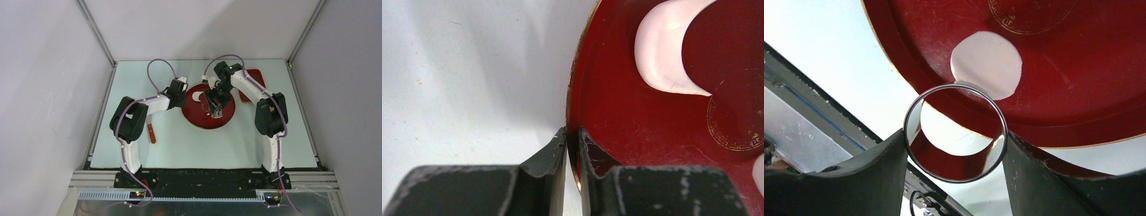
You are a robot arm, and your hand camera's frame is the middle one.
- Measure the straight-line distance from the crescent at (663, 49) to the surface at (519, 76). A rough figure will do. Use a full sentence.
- From the crescent at (663, 49) to the surface at (519, 76) it is 10 cm.
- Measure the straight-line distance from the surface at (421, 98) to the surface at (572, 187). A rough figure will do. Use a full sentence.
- From the surface at (421, 98) to the surface at (572, 187) it is 14 cm.
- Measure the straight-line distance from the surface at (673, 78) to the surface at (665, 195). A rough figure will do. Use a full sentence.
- From the surface at (673, 78) to the surface at (665, 195) it is 13 cm.
